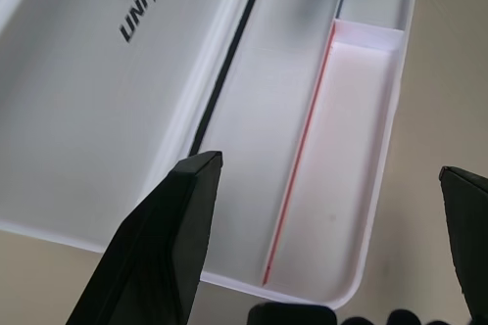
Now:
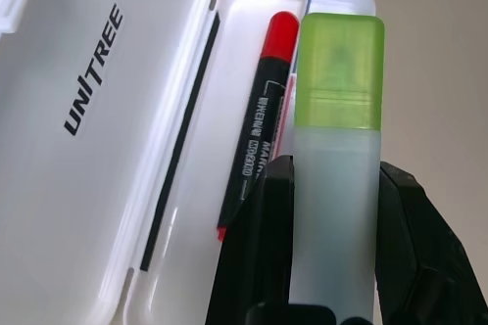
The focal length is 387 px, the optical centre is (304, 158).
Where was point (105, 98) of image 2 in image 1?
[159, 13]
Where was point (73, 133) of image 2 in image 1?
[128, 39]
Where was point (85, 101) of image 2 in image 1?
[140, 12]
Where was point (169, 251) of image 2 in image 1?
hidden
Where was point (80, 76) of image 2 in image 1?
out of view
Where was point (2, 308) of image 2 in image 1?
[54, 181]
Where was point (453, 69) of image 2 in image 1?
out of view
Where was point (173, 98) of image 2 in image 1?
[218, 35]
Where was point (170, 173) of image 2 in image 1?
[209, 105]
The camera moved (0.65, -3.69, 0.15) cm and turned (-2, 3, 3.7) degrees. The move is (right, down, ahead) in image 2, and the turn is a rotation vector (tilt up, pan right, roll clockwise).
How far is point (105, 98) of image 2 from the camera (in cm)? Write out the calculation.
Same point in image 1: (159, 13)
Lens distortion: small
With the camera's turn undone = (159, 13) rotated by (2, -3, -3.7) degrees = (123, 5)
Shift in y = 5 - 98 = -93 px
Pixels from centre = 5 - 158 = -153 px
Depth = (focal length * move down - pixels from centre * move ahead) / shift = (387 * (-3.69) - (-153) * 0.15) / (-93) = (-1428.03 - (-22.95)) / (-93) = -1405.08 / (-93) = 15.1 cm
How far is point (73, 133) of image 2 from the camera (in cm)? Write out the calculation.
Same point in image 1: (128, 39)
Lens distortion: small
With the camera's turn undone = (128, 39) rotated by (2, -3, -3.7) degrees = (93, 33)
Shift in y = 33 - 133 = -100 px
Pixels from centre = 33 - 158 = -125 px
Depth = (focal length * move down - pixels from centre * move ahead) / shift = (387 * (-3.69) - (-125) * 0.15) / (-100) = (-1428.03 - (-18.75)) / (-100) = -1409.28 / (-100) = 14.1 cm
